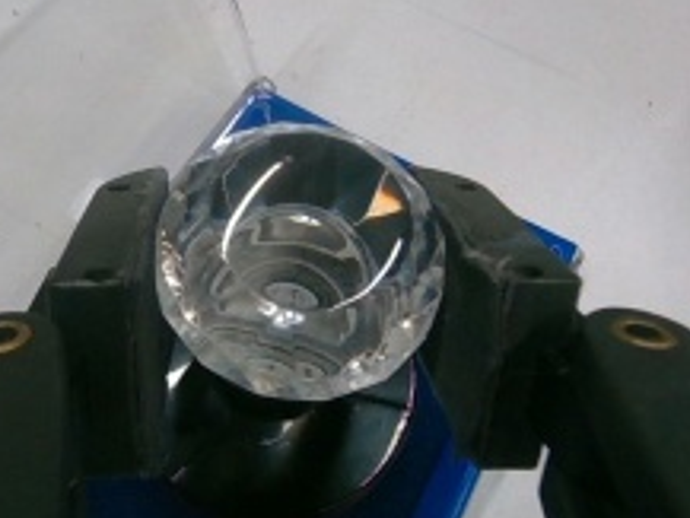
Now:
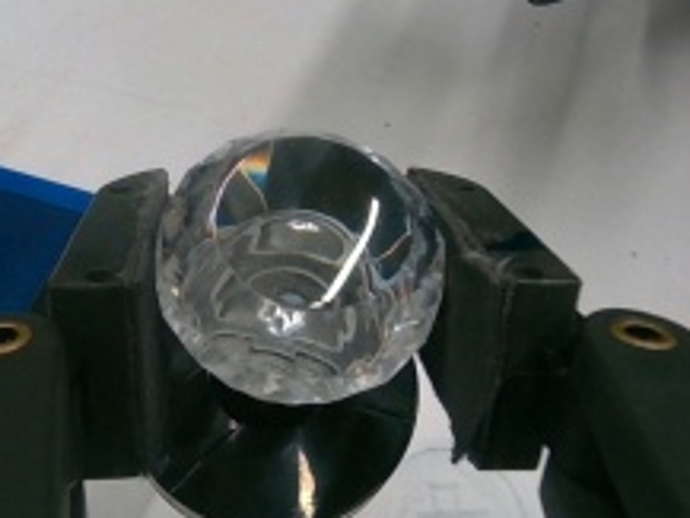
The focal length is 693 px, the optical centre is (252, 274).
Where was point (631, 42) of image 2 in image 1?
out of view
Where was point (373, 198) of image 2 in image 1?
moved
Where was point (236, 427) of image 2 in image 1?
moved
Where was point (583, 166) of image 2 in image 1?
out of view
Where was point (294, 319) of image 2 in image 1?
moved
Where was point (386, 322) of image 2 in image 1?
moved
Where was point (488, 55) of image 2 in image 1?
out of view
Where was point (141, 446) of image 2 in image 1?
on the gripper
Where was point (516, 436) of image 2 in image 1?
on the gripper
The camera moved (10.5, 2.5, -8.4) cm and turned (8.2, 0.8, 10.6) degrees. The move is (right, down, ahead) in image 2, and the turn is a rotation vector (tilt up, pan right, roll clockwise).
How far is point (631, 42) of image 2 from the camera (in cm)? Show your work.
Match in image 1: out of view, so can't triangulate
Depth: about 30.6 cm
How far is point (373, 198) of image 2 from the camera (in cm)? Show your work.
Match in image 1: it moved, so can't triangulate
Depth: about 8.8 cm
